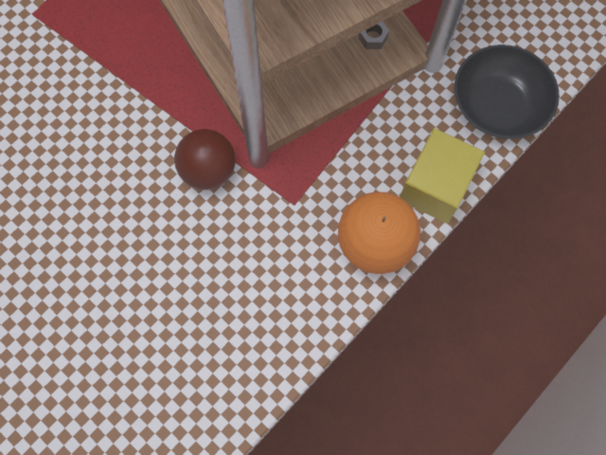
Give the 3D distance separating the ball at (204,159) and the bowl at (507,91). Roughly is fine. about 0.31 meters
Does the gap between the lens and the bowl at (507,91) exceed 1.3 meters? Return a boolean. false
Along the viewing direction, how far away is the ball at (204,159)? Roughly is fine. about 0.64 meters
Would you say pixel (341,10) is behind pixel (93,245), depth-wise, from the camera's view? Return a boolean. false
Range to the nut at (374,42)? Roughly is fine. about 0.70 meters
is pixel (293,135) closer than 0.4 meters to the camera
Return a boolean. false
The block at (441,175) — depth? Roughly is fine. about 0.64 meters
What depth does the camera see pixel (408,249) at? Roughly is fine. about 0.62 meters
